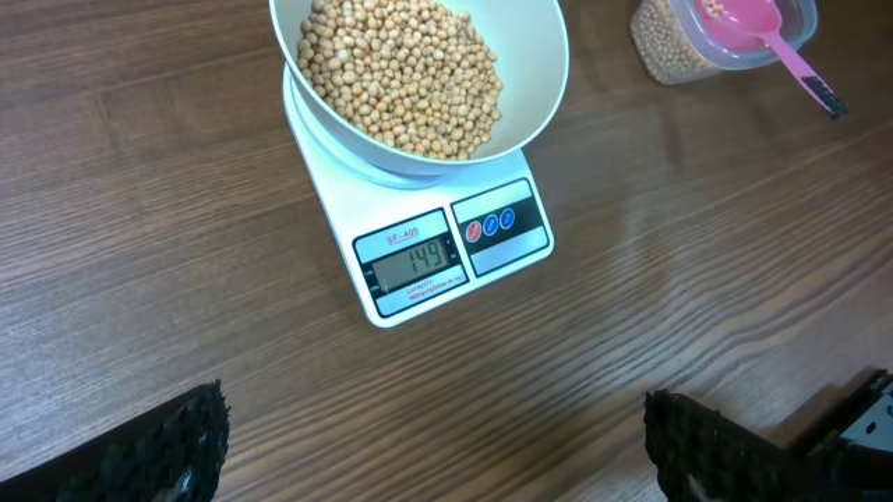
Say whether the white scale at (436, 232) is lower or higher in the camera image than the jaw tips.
higher
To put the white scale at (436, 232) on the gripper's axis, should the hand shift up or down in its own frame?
down
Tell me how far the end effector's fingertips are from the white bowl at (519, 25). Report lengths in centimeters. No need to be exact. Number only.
27
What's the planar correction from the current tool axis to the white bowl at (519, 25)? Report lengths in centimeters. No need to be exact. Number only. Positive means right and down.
5, -8
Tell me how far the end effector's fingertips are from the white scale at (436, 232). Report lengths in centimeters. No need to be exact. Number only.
22
